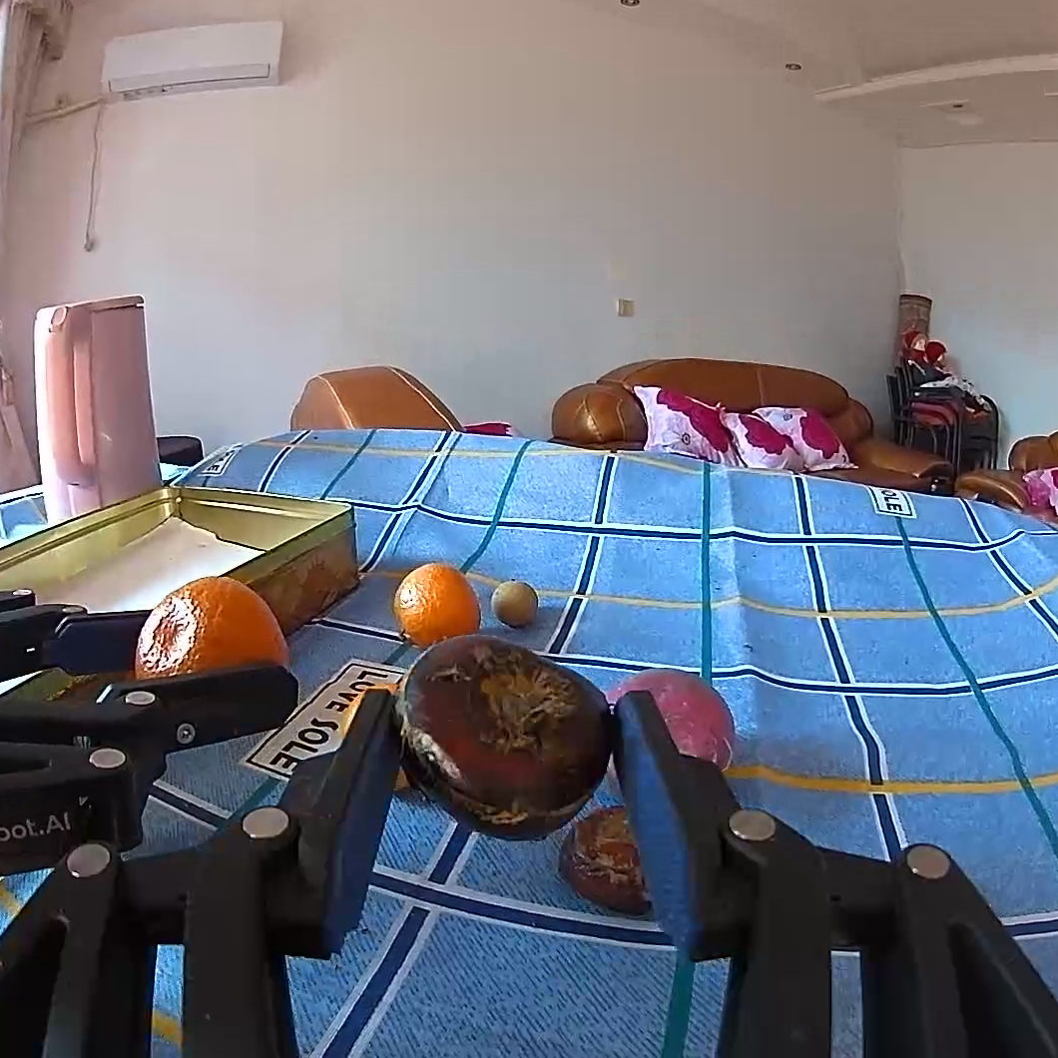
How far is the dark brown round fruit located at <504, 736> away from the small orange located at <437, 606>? ~7.8 in
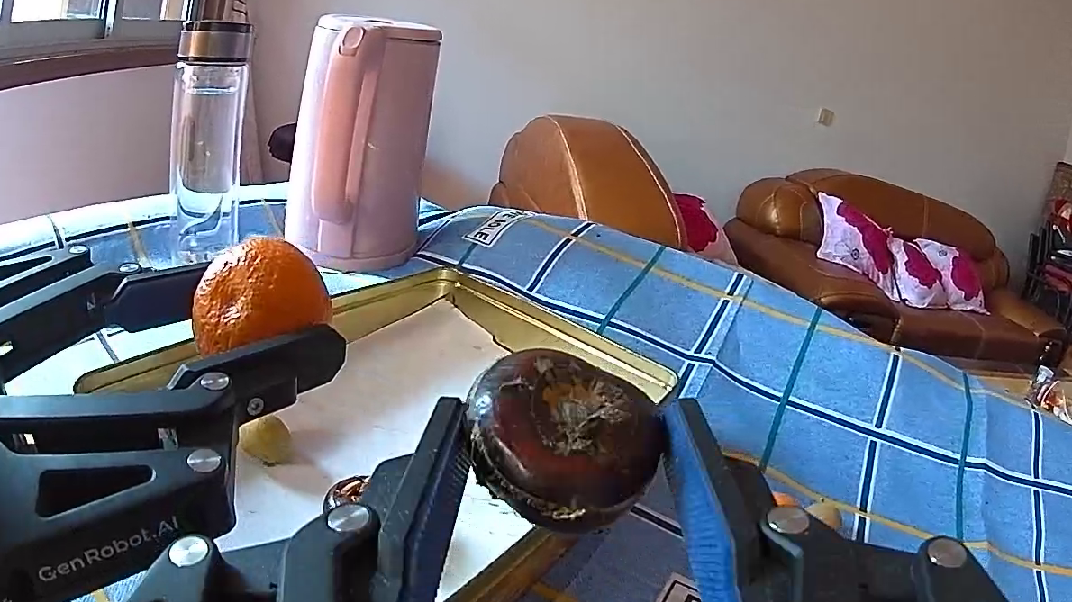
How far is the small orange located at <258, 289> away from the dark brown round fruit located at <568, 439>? ~4.0 in
